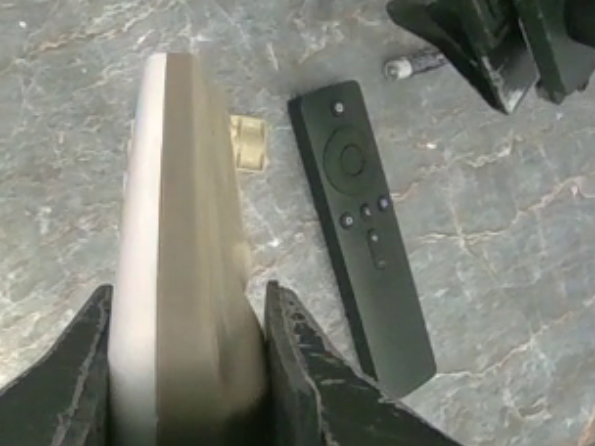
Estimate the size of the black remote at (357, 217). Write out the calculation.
Real span ≈ 15.0 cm
Edge pixels: (321, 88), (407, 391)
Apparent span = √((407 − 321)² + (391 − 88)²) = 315 px
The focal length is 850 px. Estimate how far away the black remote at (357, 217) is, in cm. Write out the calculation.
Distance = focal length × real span / apparent span = 850 × 15.0 / 315 = 40.5 cm
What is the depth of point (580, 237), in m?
0.500
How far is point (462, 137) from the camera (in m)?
0.447
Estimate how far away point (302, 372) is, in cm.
10.4
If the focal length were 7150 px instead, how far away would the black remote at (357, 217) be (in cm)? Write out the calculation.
Distance = focal length × real span / apparent span = 7150 × 15.0 / 315 = 340.5 cm
